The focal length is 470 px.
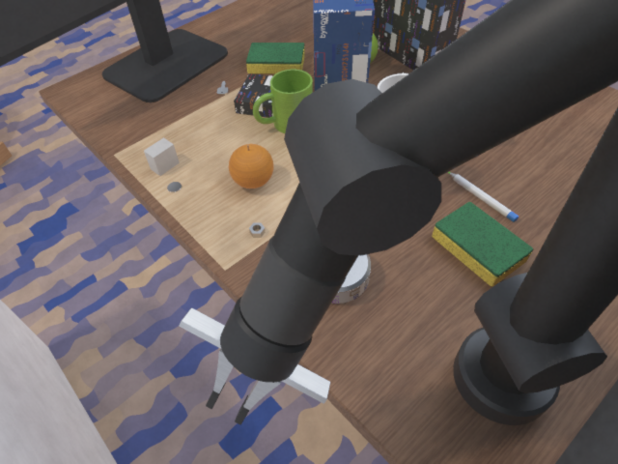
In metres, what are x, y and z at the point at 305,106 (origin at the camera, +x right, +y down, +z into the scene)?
(-0.002, -0.078, 0.295)

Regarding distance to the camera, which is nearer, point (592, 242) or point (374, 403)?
point (592, 242)

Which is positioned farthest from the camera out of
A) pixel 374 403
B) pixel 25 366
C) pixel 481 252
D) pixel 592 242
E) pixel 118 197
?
pixel 118 197

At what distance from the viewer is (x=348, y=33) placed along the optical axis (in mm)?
759

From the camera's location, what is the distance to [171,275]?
1486 millimetres

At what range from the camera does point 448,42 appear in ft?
2.824

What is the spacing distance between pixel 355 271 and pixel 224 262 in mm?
180

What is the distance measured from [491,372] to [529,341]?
88 mm

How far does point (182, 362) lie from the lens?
1303 mm

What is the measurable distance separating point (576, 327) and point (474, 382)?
14.7cm

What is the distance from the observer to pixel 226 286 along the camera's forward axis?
61.6cm

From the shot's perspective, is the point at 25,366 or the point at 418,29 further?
the point at 25,366

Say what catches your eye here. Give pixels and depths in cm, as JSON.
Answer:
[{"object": "box", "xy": [252, 94], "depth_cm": 82.8}, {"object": "block", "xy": [161, 157], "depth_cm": 72.5}, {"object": "sponge", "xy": [274, 57], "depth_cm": 90.3}, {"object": "mug", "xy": [282, 99], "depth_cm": 74.8}]

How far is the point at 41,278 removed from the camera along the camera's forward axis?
58.50 inches

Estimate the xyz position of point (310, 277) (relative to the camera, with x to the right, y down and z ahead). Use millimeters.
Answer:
(1, 30, 306)

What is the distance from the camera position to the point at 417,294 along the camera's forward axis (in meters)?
0.601

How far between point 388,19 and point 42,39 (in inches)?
23.77

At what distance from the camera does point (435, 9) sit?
0.797 meters
